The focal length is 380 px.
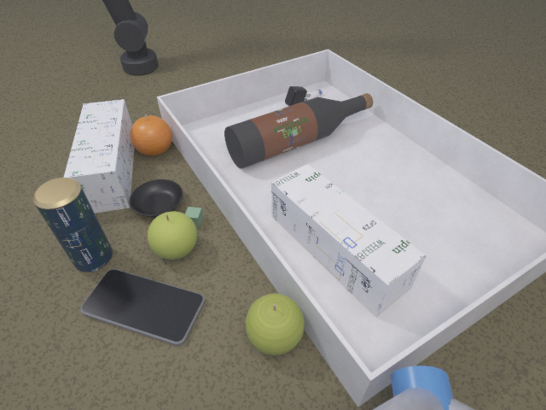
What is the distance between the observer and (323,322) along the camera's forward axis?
399 mm

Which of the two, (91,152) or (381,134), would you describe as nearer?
(91,152)

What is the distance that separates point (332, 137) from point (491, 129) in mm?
325

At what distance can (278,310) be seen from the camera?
16.35 inches

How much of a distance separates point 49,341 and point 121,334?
0.085m

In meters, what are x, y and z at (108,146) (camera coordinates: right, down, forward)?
(-0.259, -0.092, 0.599)

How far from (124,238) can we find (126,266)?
5.3 centimetres

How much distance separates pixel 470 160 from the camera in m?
0.635

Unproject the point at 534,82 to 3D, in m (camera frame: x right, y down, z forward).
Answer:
(0.617, -0.289, 0.897)

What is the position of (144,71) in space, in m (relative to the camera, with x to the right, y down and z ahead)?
(-0.313, -0.325, 0.926)

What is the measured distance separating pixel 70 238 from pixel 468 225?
561 millimetres

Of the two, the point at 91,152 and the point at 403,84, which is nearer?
the point at 91,152

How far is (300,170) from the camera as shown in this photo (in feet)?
1.834

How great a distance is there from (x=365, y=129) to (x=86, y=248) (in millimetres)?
545

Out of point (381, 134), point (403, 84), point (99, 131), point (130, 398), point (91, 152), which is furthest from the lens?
point (403, 84)

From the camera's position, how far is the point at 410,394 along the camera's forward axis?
0.987ft

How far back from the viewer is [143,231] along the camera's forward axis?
0.578 m

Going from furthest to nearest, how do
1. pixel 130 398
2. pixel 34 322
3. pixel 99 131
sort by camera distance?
1. pixel 99 131
2. pixel 34 322
3. pixel 130 398

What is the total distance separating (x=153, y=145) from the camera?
2.195 feet

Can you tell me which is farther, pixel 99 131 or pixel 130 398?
pixel 99 131

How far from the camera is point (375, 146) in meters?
0.720

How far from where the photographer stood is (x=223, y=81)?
30.02 inches

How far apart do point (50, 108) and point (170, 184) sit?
408 mm
